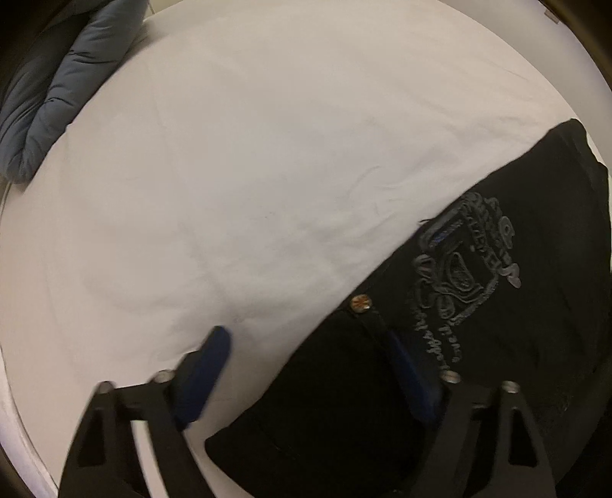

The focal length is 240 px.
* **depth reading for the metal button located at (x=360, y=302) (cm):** 11.5
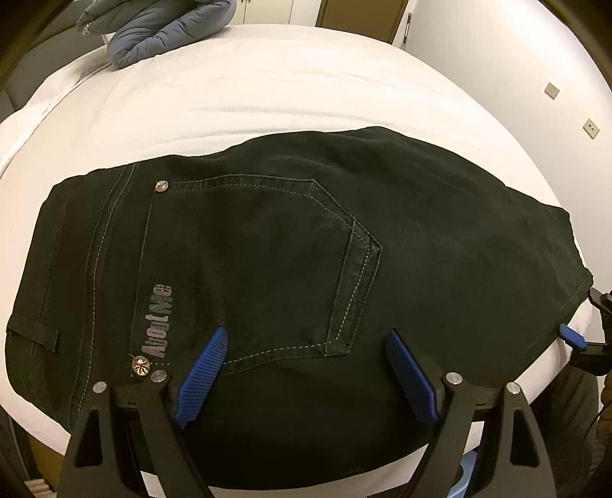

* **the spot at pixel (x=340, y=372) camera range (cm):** 11.3
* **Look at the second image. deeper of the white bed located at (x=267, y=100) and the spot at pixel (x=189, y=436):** white bed located at (x=267, y=100)
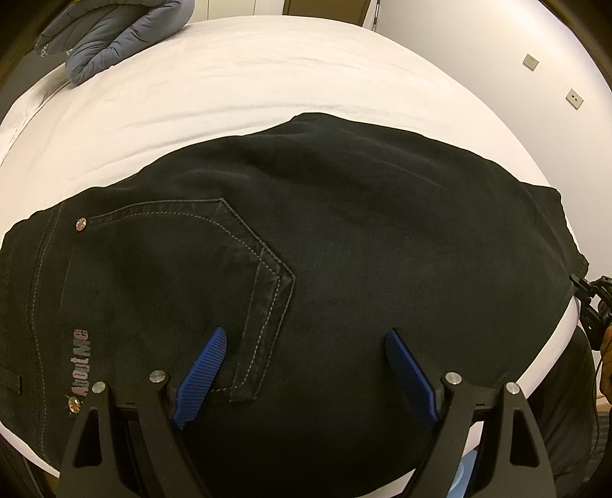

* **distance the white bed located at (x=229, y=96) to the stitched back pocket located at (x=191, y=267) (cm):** 20.8
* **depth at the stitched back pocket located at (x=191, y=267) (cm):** 12.2
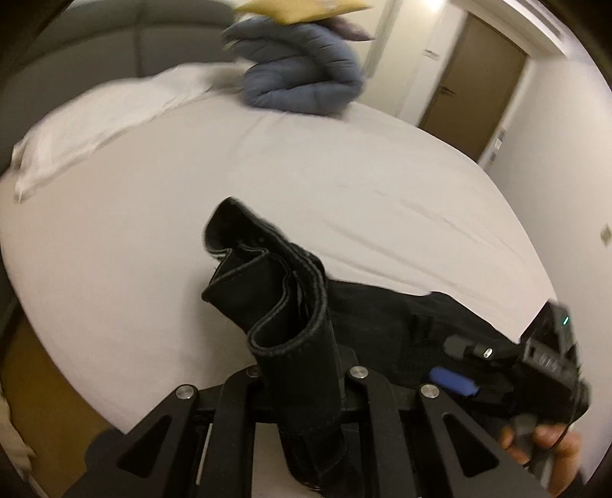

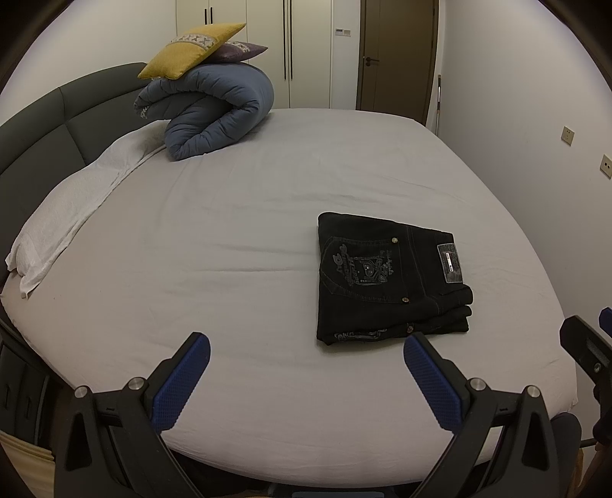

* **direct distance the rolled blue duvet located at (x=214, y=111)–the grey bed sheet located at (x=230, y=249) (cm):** 69.7
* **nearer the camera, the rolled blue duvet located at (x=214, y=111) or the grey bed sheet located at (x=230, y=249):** grey bed sheet
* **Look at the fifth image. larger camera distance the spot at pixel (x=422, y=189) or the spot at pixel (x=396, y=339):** spot at pixel (x=422, y=189)
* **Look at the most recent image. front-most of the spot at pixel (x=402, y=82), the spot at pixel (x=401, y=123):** spot at pixel (x=401, y=123)
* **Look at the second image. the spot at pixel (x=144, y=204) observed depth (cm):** 13.4
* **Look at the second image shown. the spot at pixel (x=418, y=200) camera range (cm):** 17.5
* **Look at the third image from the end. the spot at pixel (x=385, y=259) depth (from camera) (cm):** 14.0
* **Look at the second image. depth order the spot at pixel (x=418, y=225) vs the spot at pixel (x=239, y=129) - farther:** spot at pixel (x=239, y=129)
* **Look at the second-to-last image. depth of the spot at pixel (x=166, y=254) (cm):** 25.7
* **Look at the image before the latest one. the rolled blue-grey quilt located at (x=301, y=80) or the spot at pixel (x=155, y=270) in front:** spot at pixel (x=155, y=270)
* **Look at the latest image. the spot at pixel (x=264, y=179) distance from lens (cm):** 60.0
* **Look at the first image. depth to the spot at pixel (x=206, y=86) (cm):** 15.3
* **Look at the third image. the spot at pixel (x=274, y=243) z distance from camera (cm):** 13.3
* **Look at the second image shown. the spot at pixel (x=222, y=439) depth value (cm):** 9.1
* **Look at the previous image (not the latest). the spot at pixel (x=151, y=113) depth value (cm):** 55.4
